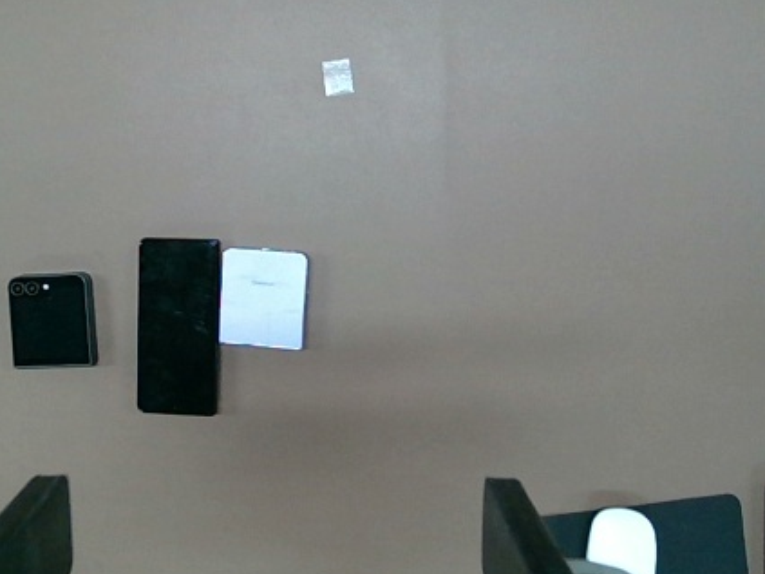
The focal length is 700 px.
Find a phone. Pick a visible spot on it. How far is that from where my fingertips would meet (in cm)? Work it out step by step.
Where the fingertips would meet: pixel (278, 494), depth ≈ 16.4 cm
Phone: pixel (178, 339), depth ≈ 62.0 cm
Ahead = object depth − fingertip depth = 62.0 − 16.4 = 45.6 cm
Right of the fingertips ≈ -11.7 cm
Down from the fingertips ≈ 3.5 cm
Straight-line distance = √(ahead² + right² + down²) = √(45.6² + (-11.7)² + 3.5²) = 47.2 cm
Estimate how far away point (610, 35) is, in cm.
59.0
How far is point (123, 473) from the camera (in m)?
0.64
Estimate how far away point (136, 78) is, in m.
0.62
